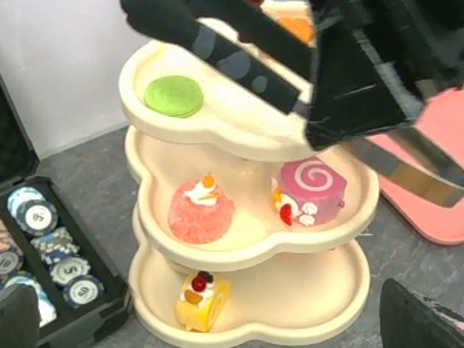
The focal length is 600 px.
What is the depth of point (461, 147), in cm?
74.9
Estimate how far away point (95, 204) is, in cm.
71.5
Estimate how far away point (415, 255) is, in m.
0.643
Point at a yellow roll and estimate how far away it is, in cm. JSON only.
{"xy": [199, 299], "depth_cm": 55.8}
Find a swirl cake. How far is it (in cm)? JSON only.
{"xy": [309, 185], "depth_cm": 50.0}
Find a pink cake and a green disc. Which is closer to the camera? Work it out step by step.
Pink cake: pixel (202, 212), depth ≈ 49.6 cm
Green disc: pixel (173, 98), depth ≈ 44.5 cm
Compare the depths: 44.5 < 49.6
Answer: green disc
